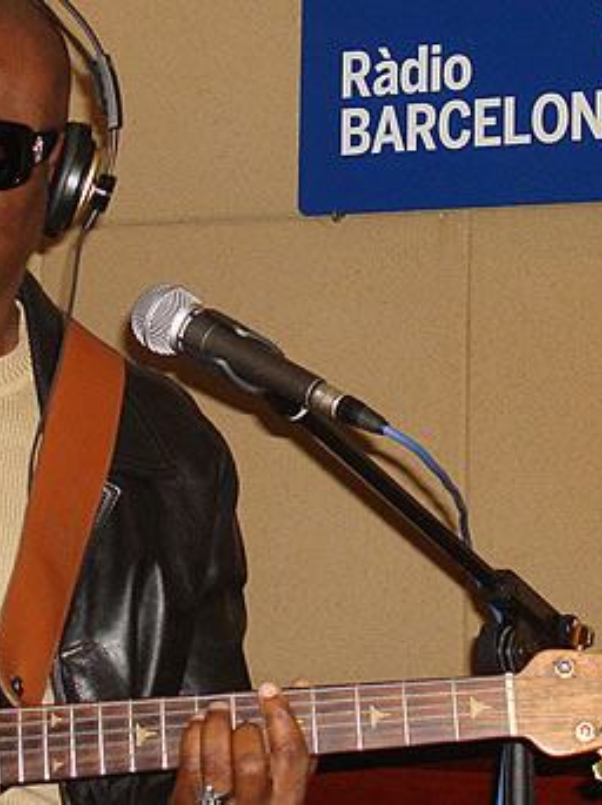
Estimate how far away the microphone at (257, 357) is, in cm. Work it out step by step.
Edges: (145, 291), (384, 434)
Actual span across the line of sight ≈ 33.8 cm
Span in pixels = √((384 − 145)² + (434 − 291)²) = 279 px
Focal length ≈ 1960 px
Distance = focal length × actual span / span in pixels = 1960 × 33.8 / 279 = 237.4 cm
